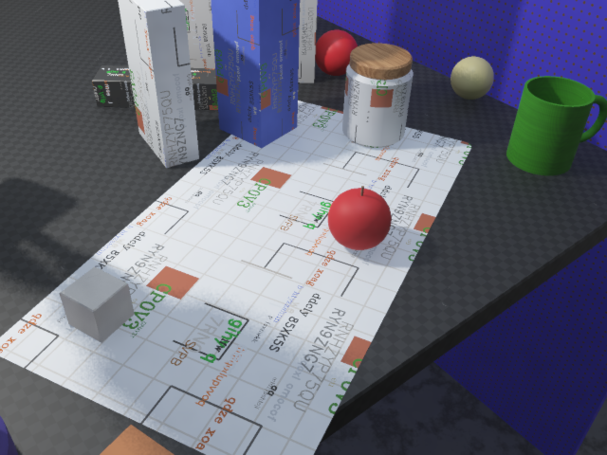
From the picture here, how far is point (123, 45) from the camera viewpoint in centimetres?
96.9

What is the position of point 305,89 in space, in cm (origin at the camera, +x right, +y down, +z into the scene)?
(0.3, -19.3, 86.8)

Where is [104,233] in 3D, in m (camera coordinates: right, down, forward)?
(-0.196, 0.006, 0.613)

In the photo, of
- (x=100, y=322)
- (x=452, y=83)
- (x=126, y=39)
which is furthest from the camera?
(x=452, y=83)

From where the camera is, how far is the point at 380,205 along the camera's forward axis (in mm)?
575

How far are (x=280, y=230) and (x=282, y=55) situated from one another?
0.211 meters

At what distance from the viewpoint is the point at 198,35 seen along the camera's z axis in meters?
0.838

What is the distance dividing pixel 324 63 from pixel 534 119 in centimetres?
31.4

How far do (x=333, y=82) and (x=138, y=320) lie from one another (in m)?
0.495

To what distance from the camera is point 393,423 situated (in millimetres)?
1382

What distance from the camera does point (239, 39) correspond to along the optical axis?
677 mm

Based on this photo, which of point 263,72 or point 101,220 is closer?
point 101,220

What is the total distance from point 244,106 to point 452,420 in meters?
0.967

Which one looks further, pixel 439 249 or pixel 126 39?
pixel 126 39

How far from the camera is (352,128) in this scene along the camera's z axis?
0.742m

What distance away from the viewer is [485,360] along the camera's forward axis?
1.367 metres

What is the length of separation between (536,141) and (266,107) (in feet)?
1.006

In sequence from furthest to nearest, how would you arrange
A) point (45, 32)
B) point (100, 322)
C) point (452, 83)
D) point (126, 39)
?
point (45, 32) → point (452, 83) → point (126, 39) → point (100, 322)

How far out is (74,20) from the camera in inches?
41.21

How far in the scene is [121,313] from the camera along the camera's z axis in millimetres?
513

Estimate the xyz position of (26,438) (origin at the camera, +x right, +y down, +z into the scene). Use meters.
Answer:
(-0.195, 0.148, 0.437)

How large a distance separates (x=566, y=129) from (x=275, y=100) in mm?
325
